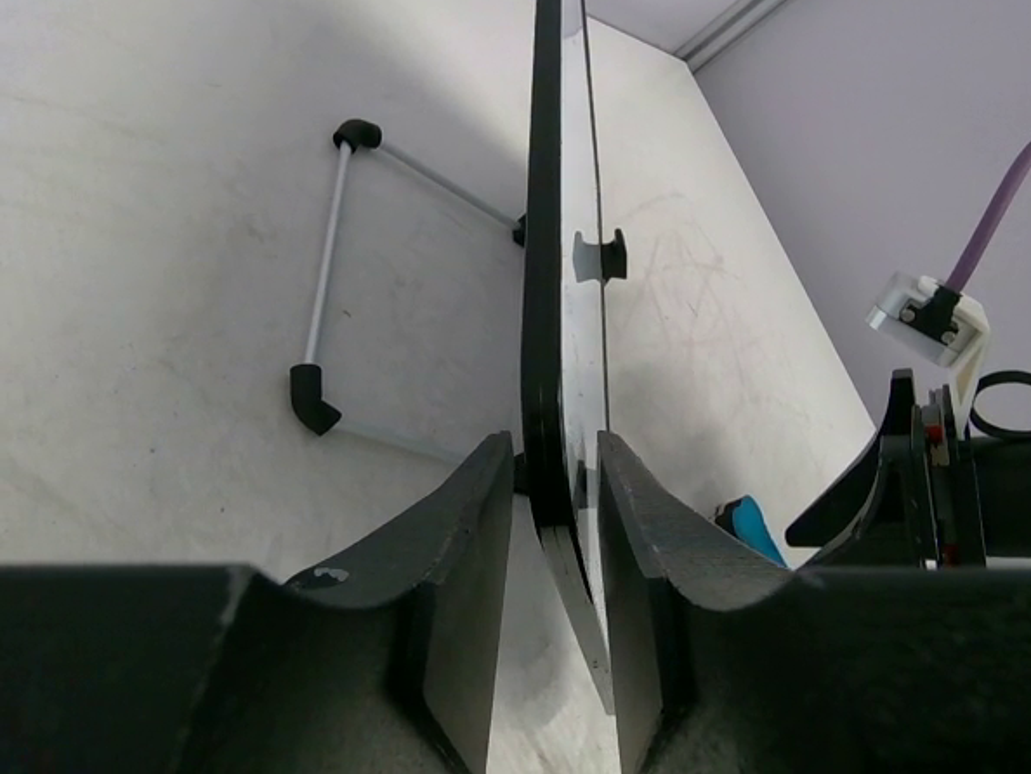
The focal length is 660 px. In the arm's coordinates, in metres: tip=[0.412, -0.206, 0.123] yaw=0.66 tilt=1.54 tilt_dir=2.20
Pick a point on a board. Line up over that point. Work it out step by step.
Board: at (547, 203)
Going straight down, the gripper lands at: (299, 560)
Offset right in the image ≈ -0.036 m, after correcting for the viewing angle (in raw pixels, the point is right of the landing spot)
Offset up in the image ≈ 0.016 m
Image right, in the arm's axes = (cos(yaw), sin(yaw)) = (cos(0.66), sin(0.66)) = (0.790, 0.613)
Image up, in the arm's axes = (-sin(yaw), cos(yaw)) = (-0.613, 0.790)
Move = offset right * image right + offset up * image up = -0.036 * (0.790, 0.613) + 0.016 * (-0.613, 0.790) = (-0.038, -0.009) m
New position = tip + move = (0.412, -0.206) + (-0.038, -0.009) = (0.374, -0.215) m
Length of the move = sqrt((-0.038)^2 + (-0.009)^2) = 0.039 m
Already lined up (within 0.02 m)? 0.039 >= 0.02, so no
